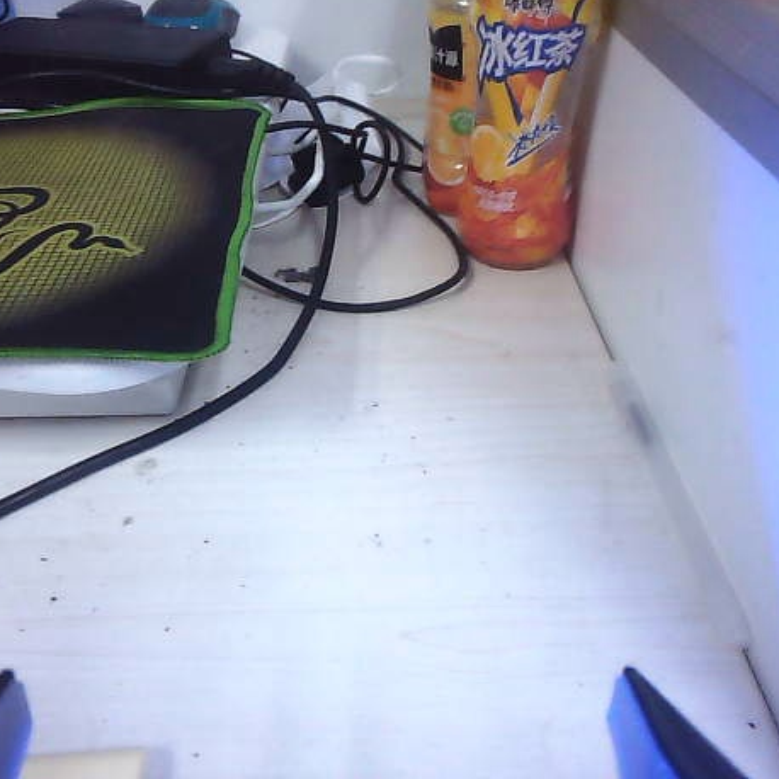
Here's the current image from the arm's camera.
Q1. Would moving the gripper 40 centimeters in its pointing direction leave it still before the bottle at (538, 9)? (Y/N)
A1. N

Q2. Left or right of the gripper: the bottle at (538, 9)?
A2. Easy: right.

Q3. To point directly at the bottle at (538, 9), which way does the arm need to shift in the wrist camera view, upward or downward?
A3. Looks like up.

